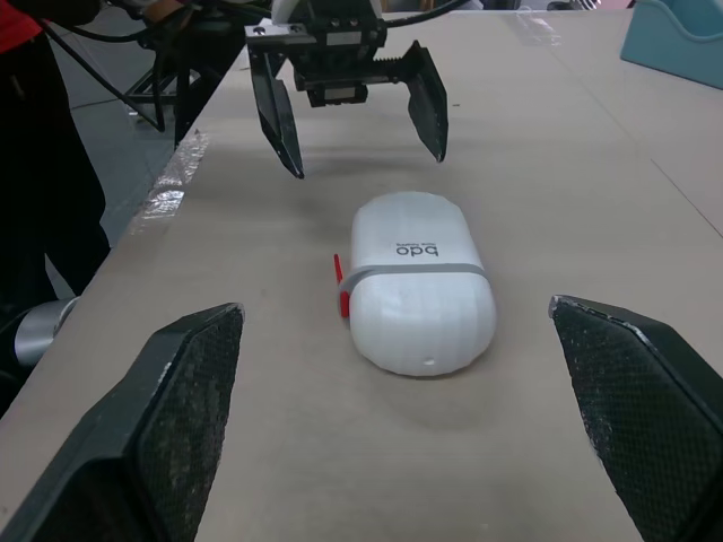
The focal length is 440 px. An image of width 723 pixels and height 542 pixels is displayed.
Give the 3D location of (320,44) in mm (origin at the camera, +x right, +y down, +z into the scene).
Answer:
(-23, -121, 235)

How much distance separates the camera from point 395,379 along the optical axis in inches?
7.75

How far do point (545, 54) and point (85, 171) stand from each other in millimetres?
812

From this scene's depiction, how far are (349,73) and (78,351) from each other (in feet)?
0.681

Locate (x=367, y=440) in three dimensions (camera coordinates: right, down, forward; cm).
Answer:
(0.1, 6.7, 17.6)

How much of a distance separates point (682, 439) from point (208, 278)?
231 mm

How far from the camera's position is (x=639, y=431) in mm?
70

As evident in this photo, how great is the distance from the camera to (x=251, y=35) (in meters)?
0.227

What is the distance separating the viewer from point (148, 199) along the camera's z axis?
311 millimetres

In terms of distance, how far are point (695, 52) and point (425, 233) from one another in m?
0.459

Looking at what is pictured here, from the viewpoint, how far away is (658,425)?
65 mm

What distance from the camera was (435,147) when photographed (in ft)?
0.779

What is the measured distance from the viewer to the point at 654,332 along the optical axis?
2.76 inches

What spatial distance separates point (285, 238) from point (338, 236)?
0.033 m

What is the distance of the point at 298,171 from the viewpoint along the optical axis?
0.724 feet

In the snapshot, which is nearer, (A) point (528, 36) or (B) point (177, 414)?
(B) point (177, 414)

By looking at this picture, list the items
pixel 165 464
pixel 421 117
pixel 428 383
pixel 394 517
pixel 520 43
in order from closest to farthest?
pixel 165 464 < pixel 394 517 < pixel 428 383 < pixel 421 117 < pixel 520 43

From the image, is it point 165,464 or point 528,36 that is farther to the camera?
point 528,36

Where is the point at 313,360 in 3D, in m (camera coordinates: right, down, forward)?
(-0.023, 0.041, 0.204)

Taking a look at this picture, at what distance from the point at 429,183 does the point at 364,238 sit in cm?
12.5

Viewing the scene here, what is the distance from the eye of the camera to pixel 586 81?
47.4 centimetres

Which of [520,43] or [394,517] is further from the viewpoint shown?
[520,43]

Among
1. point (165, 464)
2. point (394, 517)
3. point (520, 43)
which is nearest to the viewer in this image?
point (165, 464)
